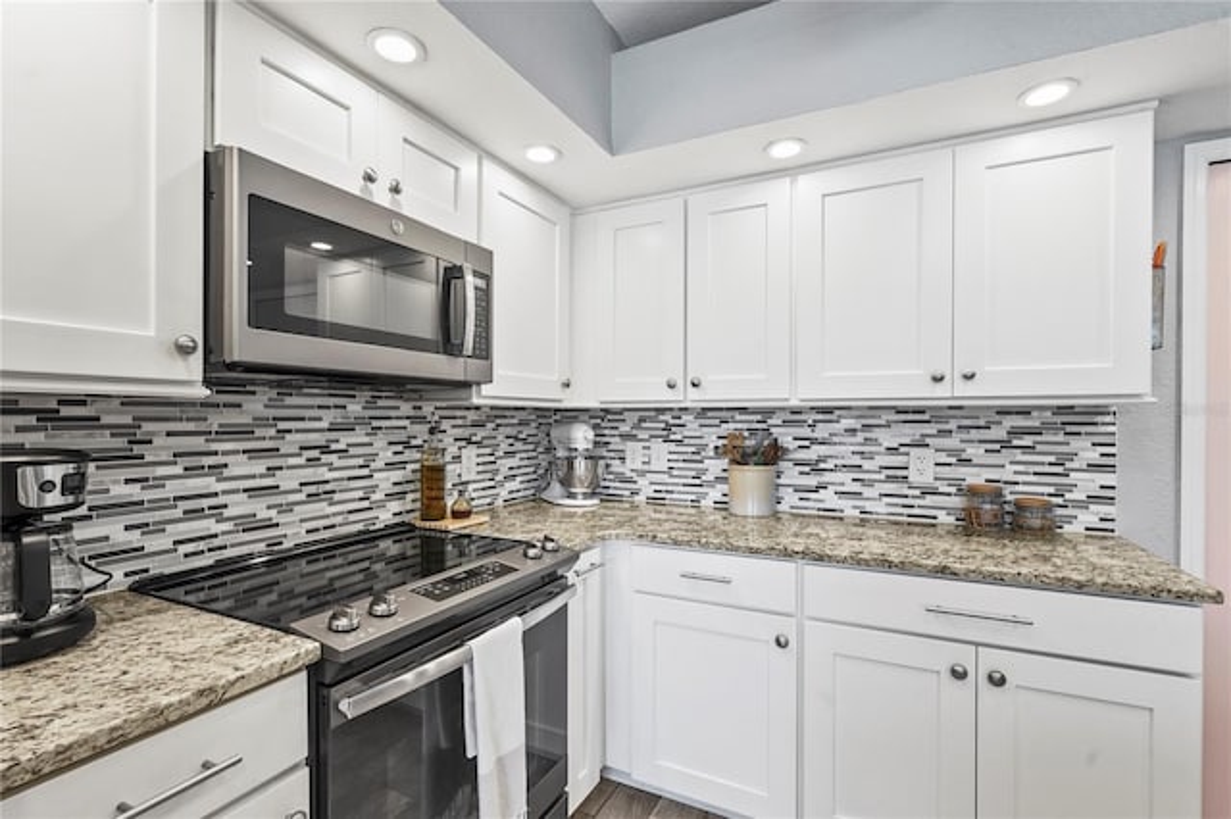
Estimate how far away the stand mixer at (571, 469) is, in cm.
241.8
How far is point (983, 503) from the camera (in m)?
1.898
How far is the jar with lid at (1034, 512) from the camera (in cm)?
184.5
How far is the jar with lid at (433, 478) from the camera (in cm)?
194.1
